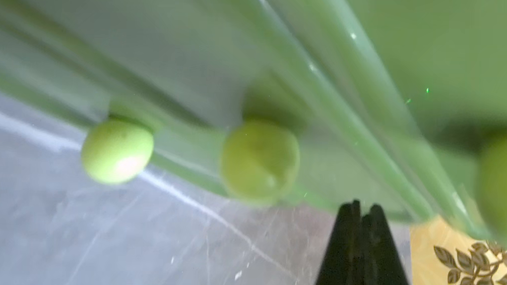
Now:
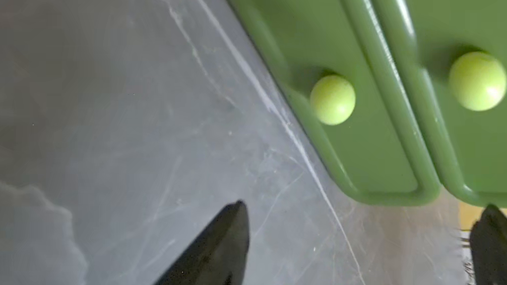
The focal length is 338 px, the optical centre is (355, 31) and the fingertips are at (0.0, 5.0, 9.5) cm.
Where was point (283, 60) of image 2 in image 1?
[53, 90]
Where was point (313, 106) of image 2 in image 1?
[88, 164]
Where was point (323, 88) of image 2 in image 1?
[93, 143]
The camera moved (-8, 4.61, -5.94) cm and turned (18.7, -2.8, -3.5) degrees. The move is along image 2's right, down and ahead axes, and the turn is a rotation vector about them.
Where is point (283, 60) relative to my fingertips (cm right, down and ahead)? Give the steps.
In image 1: (53, 90)
Lens distortion: small
Without the rotation = (53, 90) rotated by (-18.7, 2.8, 3.5) degrees = (45, 189)
Parallax in x = 45 − 283 = -238 px
Pixels from centre = 45 − 355 = -310 px
Depth = (focal length × move right − pixels from centre × move ahead) ÷ parallax = (338 × (-8) − (-310) × (-5.94)) ÷ (-238) = (-2704 − 1841.4) ÷ (-238) = -4545.4 ÷ (-238) = 19.1 cm
Right of the camera ≈ -4.0 cm
Down from the camera ≈ 1.5 cm
From the fingertips = (right, down, depth) − fingertips = (-4.0, 1.5, 19.1) − (0.0, 5.0, 9.5) = (-4.0, -3.5, 9.6) cm
Between the fingers? no
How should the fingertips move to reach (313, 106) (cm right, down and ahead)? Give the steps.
In image 1: (88, 164)
Lens distortion: small
Without the rotation = (88, 164) rotated by (-18.7, 2.8, 3.5) degrees = (52, 286)
Parallax in x = 52 − 313 = -261 px
Pixels from centre = 52 − 355 = -303 px
Depth = (focal length × move right − pixels from centre × move ahead) ÷ parallax = (338 × (-8) − (-303) × (-5.94)) ÷ (-261) = (-2704 − 1799.82) ÷ (-261) = -4503.82 ÷ (-261) = 17.3 cm
Right of the camera ≈ -2.1 cm
Down from the camera ≈ 3.5 cm
From the fingertips = (right, down, depth) − fingertips = (-2.1, 3.5, 17.3) − (0.0, 5.0, 9.5) = (-2.1, -1.5, 7.8) cm
Between the fingers? no
